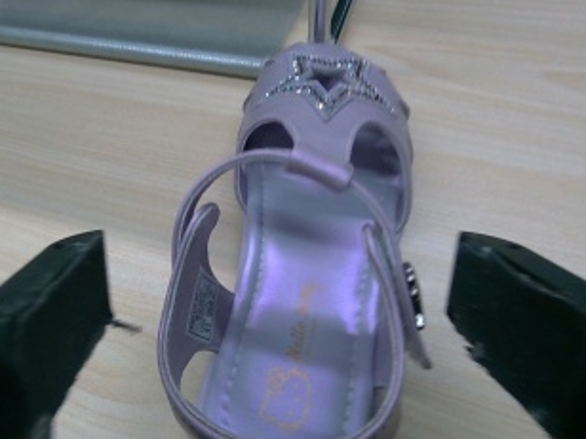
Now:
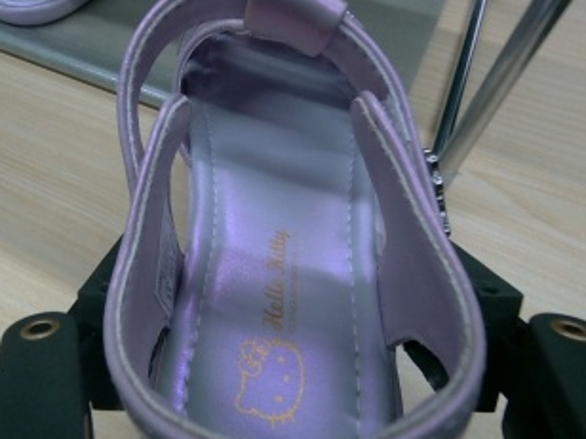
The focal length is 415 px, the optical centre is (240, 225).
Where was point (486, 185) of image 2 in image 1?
[380, 56]
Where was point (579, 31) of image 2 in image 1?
out of view
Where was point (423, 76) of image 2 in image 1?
out of view
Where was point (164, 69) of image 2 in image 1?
[76, 19]
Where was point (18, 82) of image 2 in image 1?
out of view
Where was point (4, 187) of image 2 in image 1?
out of view
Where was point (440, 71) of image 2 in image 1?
out of view
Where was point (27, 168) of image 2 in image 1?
out of view
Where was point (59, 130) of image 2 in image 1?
out of view
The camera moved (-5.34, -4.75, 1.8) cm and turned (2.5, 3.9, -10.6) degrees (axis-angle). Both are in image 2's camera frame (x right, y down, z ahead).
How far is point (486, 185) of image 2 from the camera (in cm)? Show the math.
In image 1: (380, 56)
Lens distortion: small
Corrected for the turn = (380, 56) rotated by (-2.5, -3.9, 10.6) degrees = (373, 105)
Shift in x = 373 - 486 = -113 px
Pixels from centre = 373 - 240 = 133 px
Depth = (focal length * move right - pixels from centre * move ahead) / shift = (415 * (-5.34) - 133 * 1.8) / (-113) = (-2216.1 - 239.4) / (-113) = -2455.5 / (-113) = 21.7 cm
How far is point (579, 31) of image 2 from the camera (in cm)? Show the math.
In image 1: out of view, so can't triangulate
Estimated depth ~ 31.5 cm
